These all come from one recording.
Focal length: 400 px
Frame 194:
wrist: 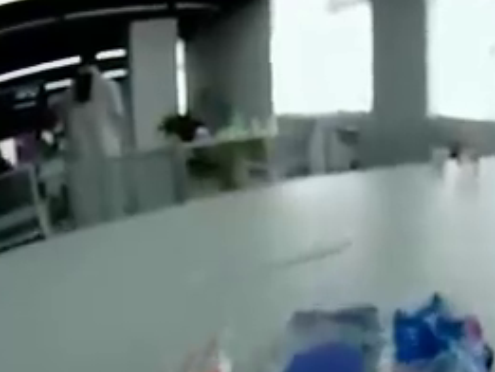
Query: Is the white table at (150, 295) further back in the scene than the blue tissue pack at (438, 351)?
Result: Yep
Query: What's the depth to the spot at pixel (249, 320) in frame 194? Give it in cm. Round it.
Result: 49
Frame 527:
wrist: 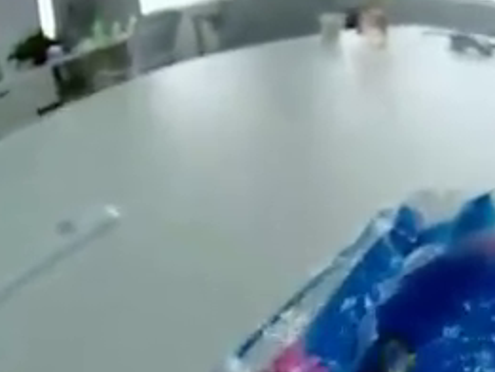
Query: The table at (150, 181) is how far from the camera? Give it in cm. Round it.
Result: 36
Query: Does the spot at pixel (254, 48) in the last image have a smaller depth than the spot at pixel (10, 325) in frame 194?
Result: Nope
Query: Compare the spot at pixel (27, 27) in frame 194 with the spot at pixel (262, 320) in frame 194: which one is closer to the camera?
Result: spot at pixel (262, 320) in frame 194
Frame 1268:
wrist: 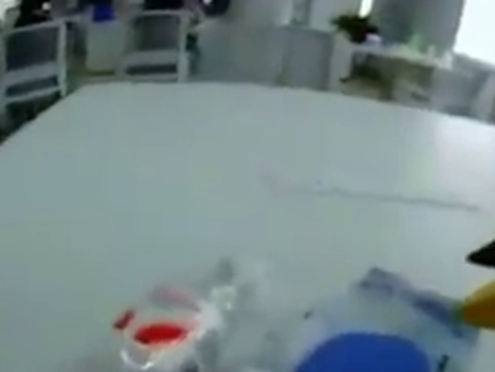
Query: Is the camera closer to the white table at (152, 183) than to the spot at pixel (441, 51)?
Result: Yep
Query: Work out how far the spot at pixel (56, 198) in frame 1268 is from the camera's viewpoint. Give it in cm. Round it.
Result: 43
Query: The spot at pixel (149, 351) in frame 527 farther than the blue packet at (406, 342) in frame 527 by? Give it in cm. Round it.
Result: 5
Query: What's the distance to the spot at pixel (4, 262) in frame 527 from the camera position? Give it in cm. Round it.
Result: 29
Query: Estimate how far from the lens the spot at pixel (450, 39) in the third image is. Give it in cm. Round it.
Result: 405
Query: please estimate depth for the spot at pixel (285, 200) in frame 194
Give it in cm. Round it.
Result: 111
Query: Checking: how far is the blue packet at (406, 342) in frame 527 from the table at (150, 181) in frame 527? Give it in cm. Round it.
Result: 28
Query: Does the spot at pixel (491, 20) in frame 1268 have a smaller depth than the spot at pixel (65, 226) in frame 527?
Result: Nope
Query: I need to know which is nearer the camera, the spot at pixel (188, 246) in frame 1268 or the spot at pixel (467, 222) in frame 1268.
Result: spot at pixel (188, 246) in frame 1268
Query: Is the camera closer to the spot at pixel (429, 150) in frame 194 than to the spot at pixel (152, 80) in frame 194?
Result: Yep
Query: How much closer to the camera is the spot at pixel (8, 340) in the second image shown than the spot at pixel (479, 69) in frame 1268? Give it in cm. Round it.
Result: 240
